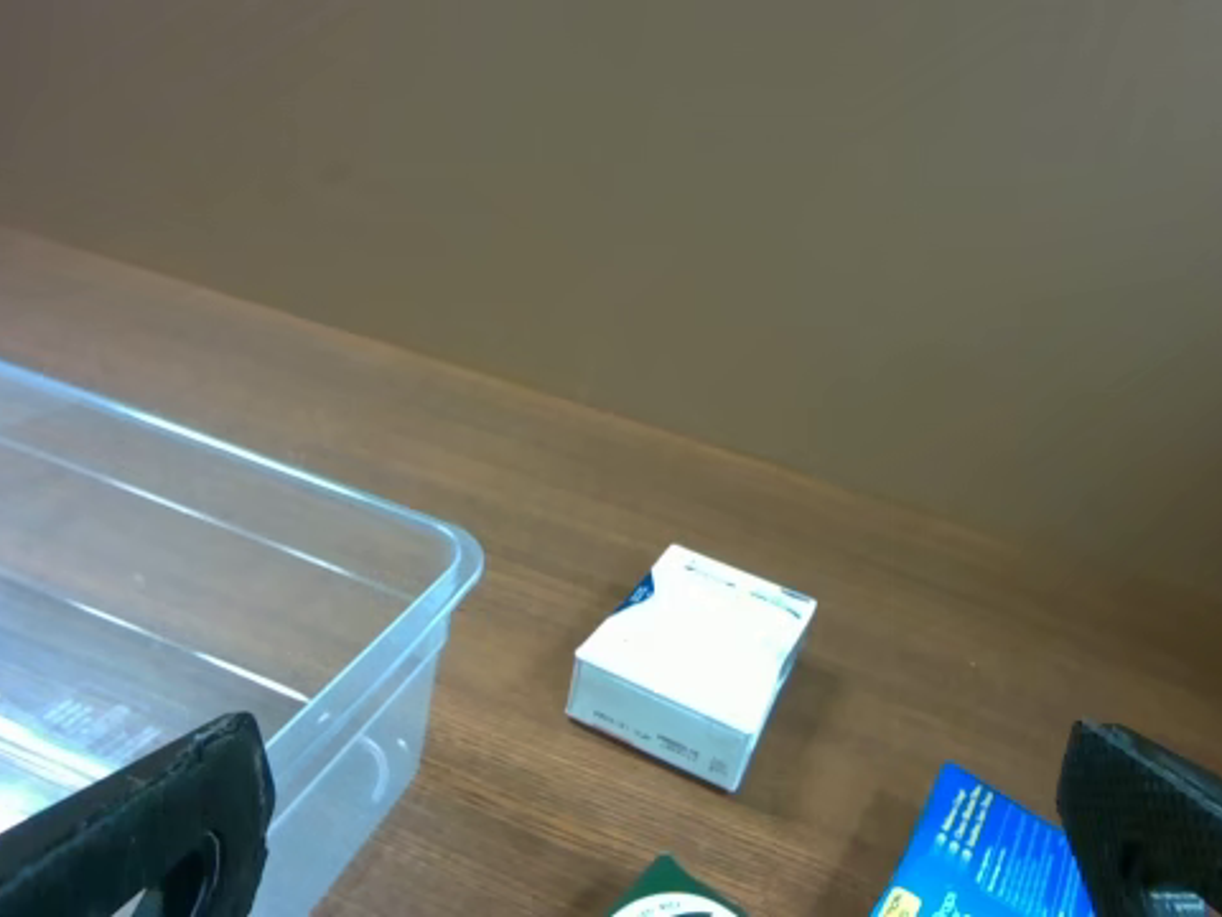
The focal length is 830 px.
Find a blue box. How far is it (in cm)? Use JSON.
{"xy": [978, 854], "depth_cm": 29.4}
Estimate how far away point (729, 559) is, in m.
0.500
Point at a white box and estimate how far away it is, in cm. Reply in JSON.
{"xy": [696, 666], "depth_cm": 34.4}
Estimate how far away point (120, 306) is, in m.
0.612
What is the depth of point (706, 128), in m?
0.548
